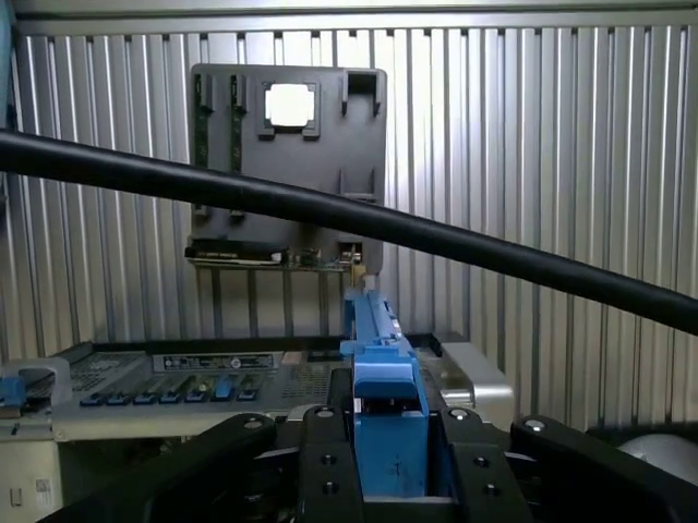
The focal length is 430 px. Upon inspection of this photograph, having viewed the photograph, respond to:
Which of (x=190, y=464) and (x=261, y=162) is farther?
(x=261, y=162)

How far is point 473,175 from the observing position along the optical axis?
1.543ft

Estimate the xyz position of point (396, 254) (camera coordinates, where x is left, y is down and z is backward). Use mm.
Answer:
(-53, -13, -477)

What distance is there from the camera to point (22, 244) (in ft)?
1.52

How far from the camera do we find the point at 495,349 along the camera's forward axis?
489 millimetres

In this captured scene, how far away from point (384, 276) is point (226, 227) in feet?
0.58

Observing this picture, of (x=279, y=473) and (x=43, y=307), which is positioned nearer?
(x=279, y=473)

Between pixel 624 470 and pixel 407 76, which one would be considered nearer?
pixel 624 470

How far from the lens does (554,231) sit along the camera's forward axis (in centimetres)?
47.9

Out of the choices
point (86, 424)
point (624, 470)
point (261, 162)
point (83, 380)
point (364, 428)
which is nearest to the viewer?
point (624, 470)

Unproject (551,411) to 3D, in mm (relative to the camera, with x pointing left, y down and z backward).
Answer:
(-237, 170, -497)

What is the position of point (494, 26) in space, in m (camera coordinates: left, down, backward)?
(-0.158, -0.259, -0.459)

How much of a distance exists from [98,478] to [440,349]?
1.087 ft

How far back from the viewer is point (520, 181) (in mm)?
473

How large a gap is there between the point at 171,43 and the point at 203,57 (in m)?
0.04

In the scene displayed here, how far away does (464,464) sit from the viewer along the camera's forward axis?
0.09 metres

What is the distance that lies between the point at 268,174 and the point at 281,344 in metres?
0.18

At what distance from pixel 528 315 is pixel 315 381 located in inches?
10.35

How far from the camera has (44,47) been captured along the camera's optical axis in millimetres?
446

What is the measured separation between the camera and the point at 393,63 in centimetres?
45.8

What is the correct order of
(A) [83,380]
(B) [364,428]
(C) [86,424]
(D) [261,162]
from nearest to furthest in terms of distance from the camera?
(B) [364,428] < (C) [86,424] < (A) [83,380] < (D) [261,162]

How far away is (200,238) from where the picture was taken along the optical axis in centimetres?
44.6

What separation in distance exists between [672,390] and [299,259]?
465mm
